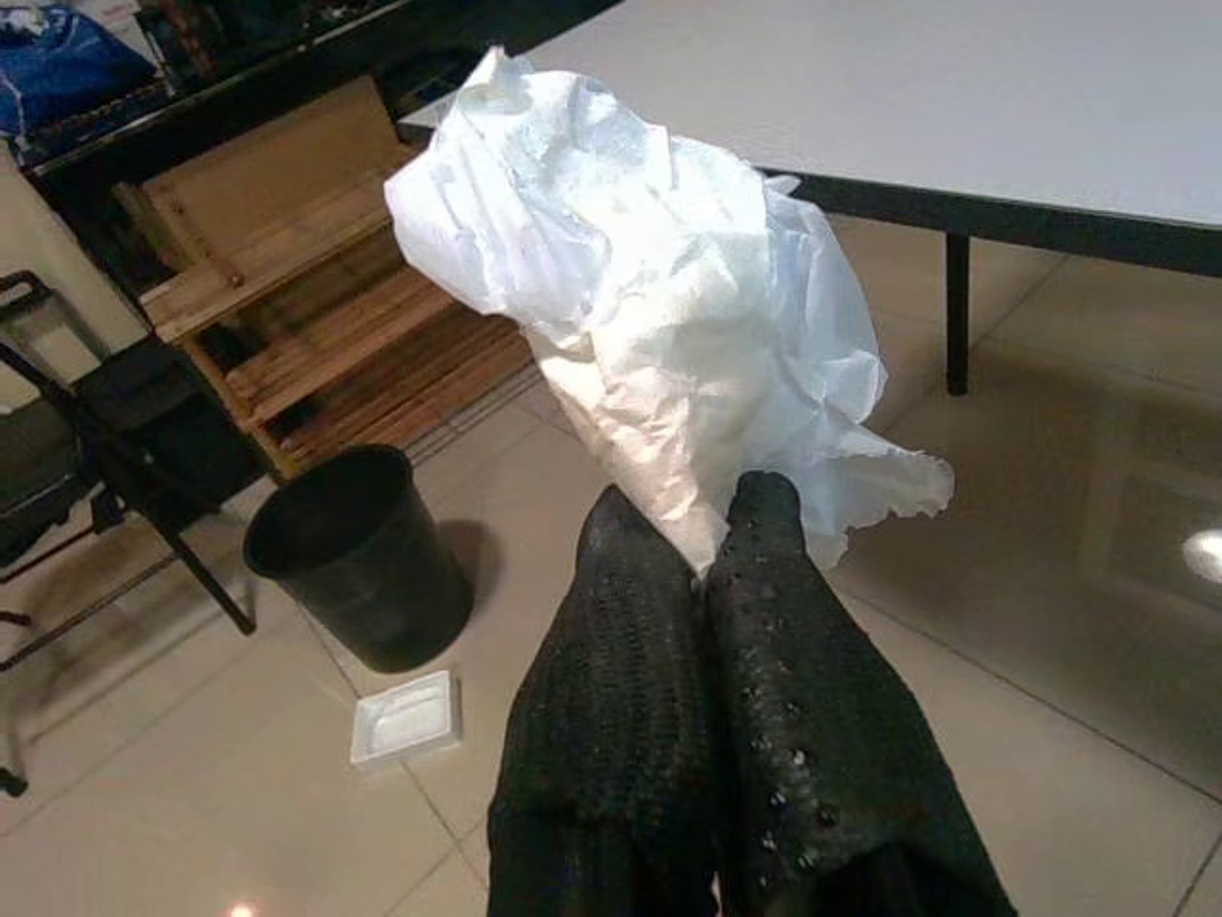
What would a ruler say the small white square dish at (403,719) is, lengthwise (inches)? 5.9 in
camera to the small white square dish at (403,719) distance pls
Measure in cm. 101.7 cm
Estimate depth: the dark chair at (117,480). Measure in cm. 114.6 cm
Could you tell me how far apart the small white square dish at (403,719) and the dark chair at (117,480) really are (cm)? 56.9 cm
